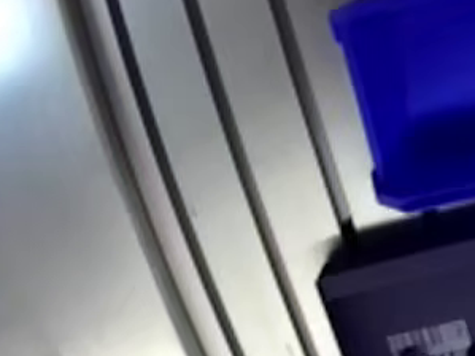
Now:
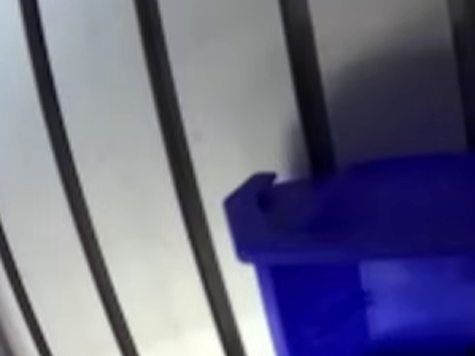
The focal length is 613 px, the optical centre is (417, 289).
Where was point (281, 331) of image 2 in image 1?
[363, 91]
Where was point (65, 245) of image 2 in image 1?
[200, 97]
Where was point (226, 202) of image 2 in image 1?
[332, 14]
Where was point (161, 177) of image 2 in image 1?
[273, 38]
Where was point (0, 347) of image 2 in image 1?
[135, 194]
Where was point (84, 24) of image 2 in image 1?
out of view
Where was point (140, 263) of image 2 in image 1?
[257, 98]
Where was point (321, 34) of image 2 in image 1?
out of view
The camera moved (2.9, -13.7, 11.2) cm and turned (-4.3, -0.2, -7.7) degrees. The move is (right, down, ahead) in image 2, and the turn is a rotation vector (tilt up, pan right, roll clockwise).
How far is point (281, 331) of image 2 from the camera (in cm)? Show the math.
Same point in image 1: (363, 91)
Lens distortion: too large to triangulate
Estimated depth ≈ 17.7 cm
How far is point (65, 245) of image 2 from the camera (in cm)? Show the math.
Same point in image 1: (200, 97)
Lens distortion: too large to triangulate
Estimated depth ≈ 21.1 cm
